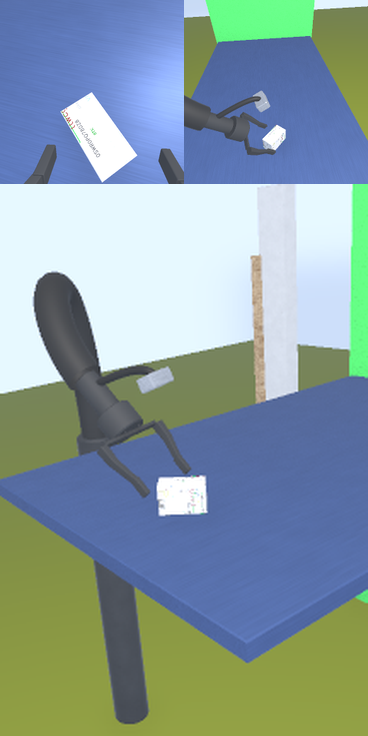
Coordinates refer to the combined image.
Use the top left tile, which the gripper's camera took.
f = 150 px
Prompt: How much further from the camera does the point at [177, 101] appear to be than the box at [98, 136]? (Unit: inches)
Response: 2.4

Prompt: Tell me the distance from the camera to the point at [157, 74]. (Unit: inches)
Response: 8.9

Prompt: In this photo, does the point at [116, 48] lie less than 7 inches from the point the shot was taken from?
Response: no

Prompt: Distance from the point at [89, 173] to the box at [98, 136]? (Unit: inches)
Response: 2.4

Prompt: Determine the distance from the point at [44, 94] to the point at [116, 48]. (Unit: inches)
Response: 5.2

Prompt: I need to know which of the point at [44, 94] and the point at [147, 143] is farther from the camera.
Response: point at [44, 94]

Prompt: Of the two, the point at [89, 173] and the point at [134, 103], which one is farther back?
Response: point at [134, 103]

